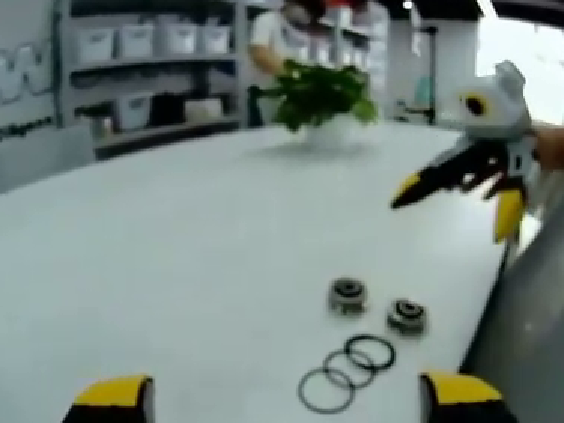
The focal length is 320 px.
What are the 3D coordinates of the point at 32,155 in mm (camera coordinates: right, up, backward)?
(-929, 225, -918)

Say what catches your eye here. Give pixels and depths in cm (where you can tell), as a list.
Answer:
- potted plant [315,97]: 90.3 cm
- rings [345,369]

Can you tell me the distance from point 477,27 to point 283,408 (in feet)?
18.15

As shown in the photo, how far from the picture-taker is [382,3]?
4080mm

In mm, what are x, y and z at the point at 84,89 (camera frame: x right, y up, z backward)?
(-1577, 1008, -2098)

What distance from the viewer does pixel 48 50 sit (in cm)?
175.5

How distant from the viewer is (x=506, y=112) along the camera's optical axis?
24.3 cm

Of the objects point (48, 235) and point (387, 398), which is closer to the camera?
point (387, 398)

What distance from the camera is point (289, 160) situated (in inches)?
36.25

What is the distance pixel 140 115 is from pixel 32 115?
0.93 metres

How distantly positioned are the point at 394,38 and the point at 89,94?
4.52 metres

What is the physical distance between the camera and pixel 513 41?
336.1 cm

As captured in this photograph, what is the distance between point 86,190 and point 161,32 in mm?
1794

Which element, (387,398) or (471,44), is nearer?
(387,398)

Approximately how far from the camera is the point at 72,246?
446 millimetres

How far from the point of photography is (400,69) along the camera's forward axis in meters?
4.55

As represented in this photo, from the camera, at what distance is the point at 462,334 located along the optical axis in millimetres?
264

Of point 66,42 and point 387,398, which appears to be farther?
point 66,42
